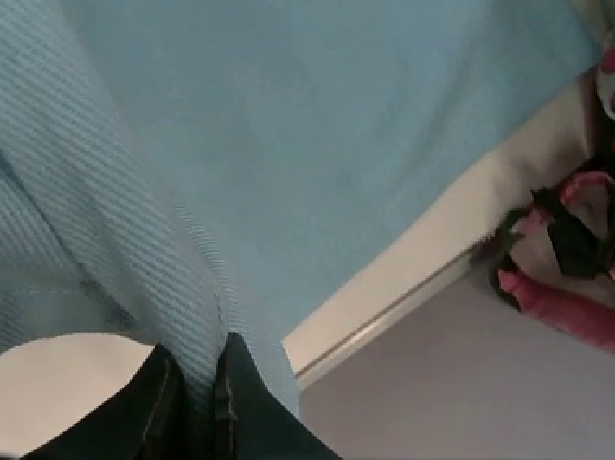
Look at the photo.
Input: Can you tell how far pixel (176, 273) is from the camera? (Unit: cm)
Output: About 12.6 centimetres from the camera.
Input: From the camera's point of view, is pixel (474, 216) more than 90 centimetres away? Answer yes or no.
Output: no
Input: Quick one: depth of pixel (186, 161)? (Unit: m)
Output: That's 0.285 metres.
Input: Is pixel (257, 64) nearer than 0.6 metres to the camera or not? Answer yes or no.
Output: yes
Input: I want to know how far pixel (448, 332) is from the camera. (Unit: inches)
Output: That's 15.1 inches.
